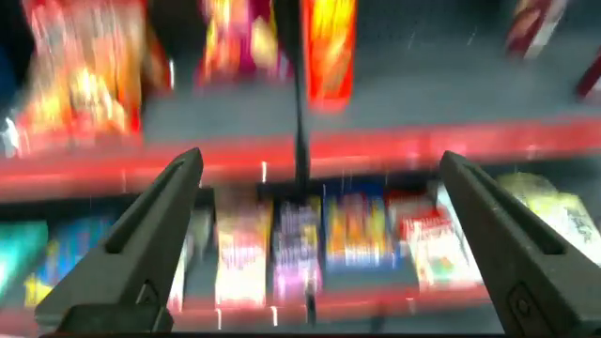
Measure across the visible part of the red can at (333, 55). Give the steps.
Physical span ≈ 6.3 cm
Endpoints: (304, 55), (353, 55)
Span in pixels = 353 - 304 = 49 px
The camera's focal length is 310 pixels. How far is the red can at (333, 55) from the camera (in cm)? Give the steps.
Distance from the camera = focal length × physical span / span in pixels = 310 × 6.3 / 49 = 39.9 cm
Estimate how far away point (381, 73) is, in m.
0.506
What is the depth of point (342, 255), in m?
0.680
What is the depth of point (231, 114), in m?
0.429
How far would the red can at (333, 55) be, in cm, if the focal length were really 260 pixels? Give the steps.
Distance from the camera = focal length × physical span / span in pixels = 260 × 6.3 / 49 = 33.4 cm
